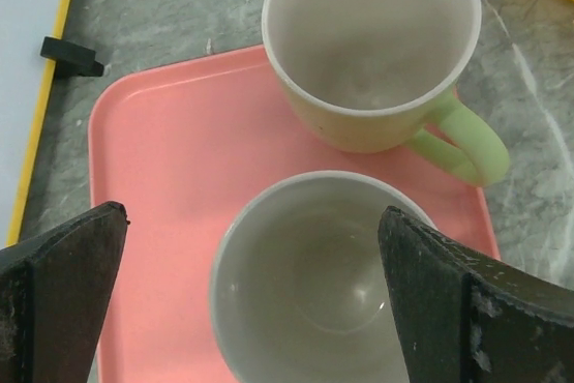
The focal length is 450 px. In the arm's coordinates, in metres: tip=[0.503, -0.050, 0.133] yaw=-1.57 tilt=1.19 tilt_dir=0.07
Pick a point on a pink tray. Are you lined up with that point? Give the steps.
Pink tray: at (200, 138)
Where the gripper would land if lowered vertically: (255, 216)
Error right in the image ~ -0.056 m
Error up in the image ~ 0.066 m
Image right, in the arm's axes = (cos(yaw), sin(yaw)) = (cos(-1.57), sin(-1.57)) = (0.001, -1.000)
Image up, in the arm's axes = (-sin(yaw), cos(yaw)) = (1.000, 0.001)
Move = error right * image right + error up * image up = -0.056 * (0.001, -1.000) + 0.066 * (1.000, 0.001) = (0.066, 0.056) m
New position = tip + move = (0.503, -0.050) + (0.066, 0.056) = (0.569, 0.006) m
Distance to move = sqrt(0.066**2 + 0.056**2) = 0.087 m
Lined up (within 0.02 m)? 0.087 >= 0.02, so no
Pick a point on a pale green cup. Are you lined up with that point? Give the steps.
Pale green cup: at (373, 5)
Where the gripper would land if lowered vertically: (255, 216)
Error right in the image ~ 0.049 m
Error up in the image ~ 0.104 m
Image right, in the arm's axes = (cos(yaw), sin(yaw)) = (cos(-1.57), sin(-1.57)) = (0.001, -1.000)
Image up, in the arm's axes = (-sin(yaw), cos(yaw)) = (1.000, 0.001)
Move = error right * image right + error up * image up = 0.049 * (0.001, -1.000) + 0.104 * (1.000, 0.001) = (0.104, -0.049) m
New position = tip + move = (0.503, -0.050) + (0.104, -0.049) = (0.607, -0.099) m
Distance to move = sqrt(0.104**2 + (-0.049)**2) = 0.115 m
Lined up (within 0.02 m)? 0.115 >= 0.02, so no
